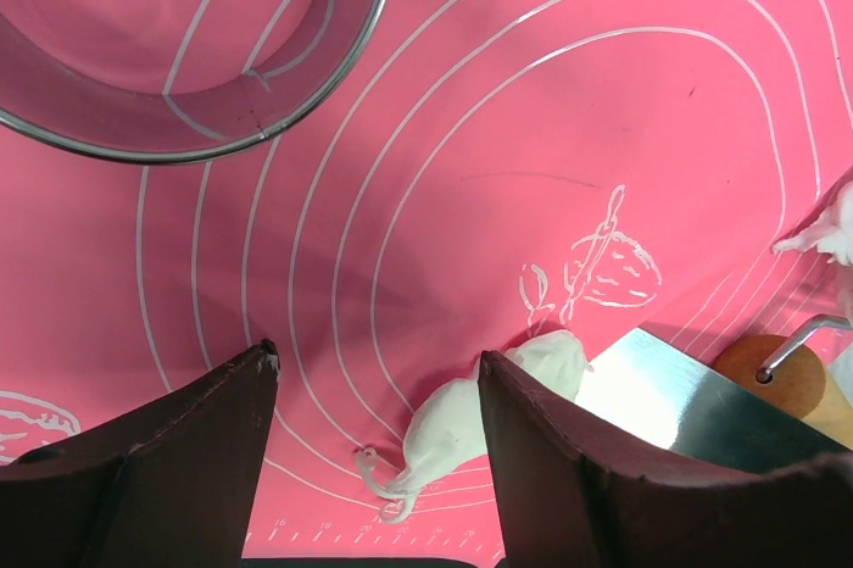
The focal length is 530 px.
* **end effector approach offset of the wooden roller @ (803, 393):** 2.0 centimetres
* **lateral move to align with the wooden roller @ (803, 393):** 16.3 centimetres to the right
